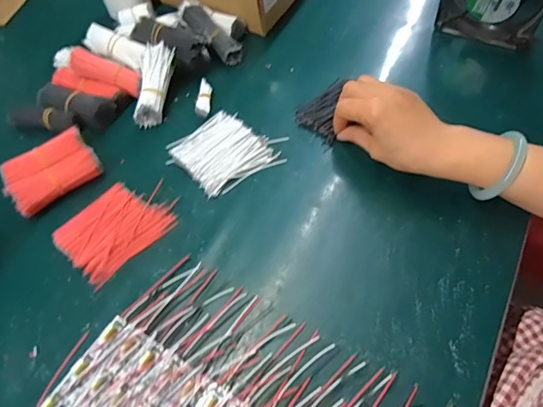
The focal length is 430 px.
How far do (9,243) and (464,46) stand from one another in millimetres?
589

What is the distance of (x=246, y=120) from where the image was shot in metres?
0.50

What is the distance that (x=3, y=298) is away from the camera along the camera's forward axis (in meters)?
0.41

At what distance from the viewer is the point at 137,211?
44.9 cm

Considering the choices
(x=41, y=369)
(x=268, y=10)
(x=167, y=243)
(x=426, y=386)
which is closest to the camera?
(x=426, y=386)

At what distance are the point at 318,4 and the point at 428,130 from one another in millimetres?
338

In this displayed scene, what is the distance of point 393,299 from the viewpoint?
1.246 ft

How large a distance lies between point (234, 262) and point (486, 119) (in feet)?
1.36

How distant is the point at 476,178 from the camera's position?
0.39 metres

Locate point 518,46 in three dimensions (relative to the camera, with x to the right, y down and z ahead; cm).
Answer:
(31.2, -19.8, 52.3)

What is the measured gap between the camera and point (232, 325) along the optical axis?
1.255 feet

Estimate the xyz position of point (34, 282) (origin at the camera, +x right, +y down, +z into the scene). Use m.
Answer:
(-0.228, 0.076, 0.420)

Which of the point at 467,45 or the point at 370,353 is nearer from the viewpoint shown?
the point at 370,353

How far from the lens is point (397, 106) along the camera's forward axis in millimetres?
396

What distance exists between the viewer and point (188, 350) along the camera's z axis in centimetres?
37.2

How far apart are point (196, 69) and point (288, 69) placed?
12.0cm

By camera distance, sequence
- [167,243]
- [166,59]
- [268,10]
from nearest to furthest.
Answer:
1. [167,243]
2. [166,59]
3. [268,10]

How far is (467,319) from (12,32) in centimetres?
78.4

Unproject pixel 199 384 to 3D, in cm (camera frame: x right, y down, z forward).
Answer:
(-5.9, 14.9, 35.6)

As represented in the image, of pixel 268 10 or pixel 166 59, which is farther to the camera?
pixel 268 10

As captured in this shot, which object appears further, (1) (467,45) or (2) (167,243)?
(1) (467,45)

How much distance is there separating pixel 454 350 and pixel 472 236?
11.1 centimetres

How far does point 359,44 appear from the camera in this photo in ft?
1.92
